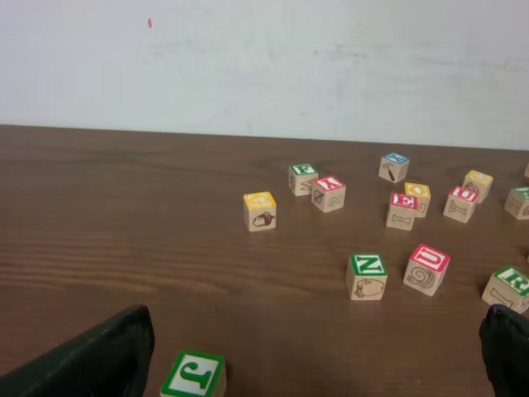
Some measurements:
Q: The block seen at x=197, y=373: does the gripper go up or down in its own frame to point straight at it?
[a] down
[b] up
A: [a] down
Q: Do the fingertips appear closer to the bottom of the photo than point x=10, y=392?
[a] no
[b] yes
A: [a] no
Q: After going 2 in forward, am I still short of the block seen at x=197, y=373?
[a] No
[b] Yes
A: [b] Yes
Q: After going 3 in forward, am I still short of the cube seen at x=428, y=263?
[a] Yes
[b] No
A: [a] Yes
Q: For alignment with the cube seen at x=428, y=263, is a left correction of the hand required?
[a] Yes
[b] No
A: [b] No
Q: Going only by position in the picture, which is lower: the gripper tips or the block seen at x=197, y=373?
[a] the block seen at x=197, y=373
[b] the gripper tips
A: [a] the block seen at x=197, y=373
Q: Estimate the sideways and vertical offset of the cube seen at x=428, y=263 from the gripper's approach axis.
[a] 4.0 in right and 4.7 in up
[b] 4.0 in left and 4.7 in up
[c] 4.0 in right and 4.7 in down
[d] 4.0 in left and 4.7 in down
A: [c] 4.0 in right and 4.7 in down
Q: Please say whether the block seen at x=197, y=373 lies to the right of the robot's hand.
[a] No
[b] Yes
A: [a] No
